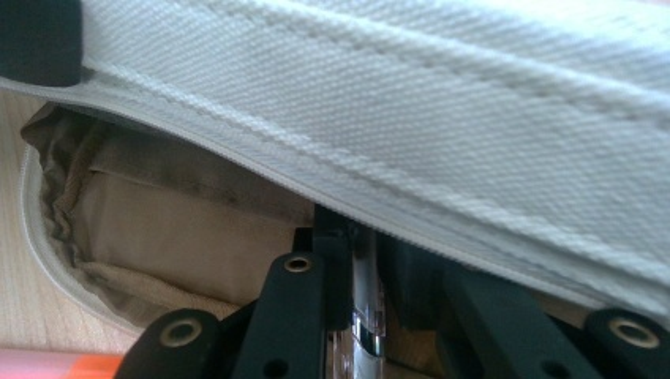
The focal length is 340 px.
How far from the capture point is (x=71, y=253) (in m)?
0.13

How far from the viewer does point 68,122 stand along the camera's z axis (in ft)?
0.45

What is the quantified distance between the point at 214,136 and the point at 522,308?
62 millimetres

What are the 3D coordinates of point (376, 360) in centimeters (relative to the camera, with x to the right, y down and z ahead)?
(1.1, 4.4, 8.8)

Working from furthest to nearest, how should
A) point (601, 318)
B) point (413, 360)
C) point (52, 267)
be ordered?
point (52, 267)
point (413, 360)
point (601, 318)

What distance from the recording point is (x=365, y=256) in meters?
0.09

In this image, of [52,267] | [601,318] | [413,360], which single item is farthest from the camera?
[52,267]

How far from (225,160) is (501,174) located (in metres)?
0.11

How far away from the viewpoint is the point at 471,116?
6.2 centimetres

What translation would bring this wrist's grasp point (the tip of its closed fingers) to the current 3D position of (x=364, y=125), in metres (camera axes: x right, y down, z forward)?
(-0.003, -0.019, -0.045)

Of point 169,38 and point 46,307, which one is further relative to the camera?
point 46,307

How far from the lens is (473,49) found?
2.32 inches

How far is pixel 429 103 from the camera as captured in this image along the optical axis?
2.48 inches

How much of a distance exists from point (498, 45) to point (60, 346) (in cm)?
16.5

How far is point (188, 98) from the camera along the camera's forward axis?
0.221ft

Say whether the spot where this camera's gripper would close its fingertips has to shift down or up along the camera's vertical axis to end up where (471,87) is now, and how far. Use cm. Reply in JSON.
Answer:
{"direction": "up", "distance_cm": 2.5}

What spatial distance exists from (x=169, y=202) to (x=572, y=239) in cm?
13.2

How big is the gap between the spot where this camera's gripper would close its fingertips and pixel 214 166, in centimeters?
6.6

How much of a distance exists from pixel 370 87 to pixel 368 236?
41 mm

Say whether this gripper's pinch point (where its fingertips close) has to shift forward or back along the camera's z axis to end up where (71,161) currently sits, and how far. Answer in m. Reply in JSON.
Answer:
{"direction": "forward", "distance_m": 0.026}

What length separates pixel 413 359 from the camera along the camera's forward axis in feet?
0.30

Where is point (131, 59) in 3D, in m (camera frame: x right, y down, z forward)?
(-0.040, -0.026, 0.068)

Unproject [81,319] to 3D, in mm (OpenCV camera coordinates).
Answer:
(-94, 49, 127)

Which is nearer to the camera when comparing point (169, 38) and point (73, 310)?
point (169, 38)

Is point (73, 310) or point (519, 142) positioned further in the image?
point (73, 310)

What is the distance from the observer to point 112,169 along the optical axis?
0.14 m

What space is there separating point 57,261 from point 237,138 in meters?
0.10
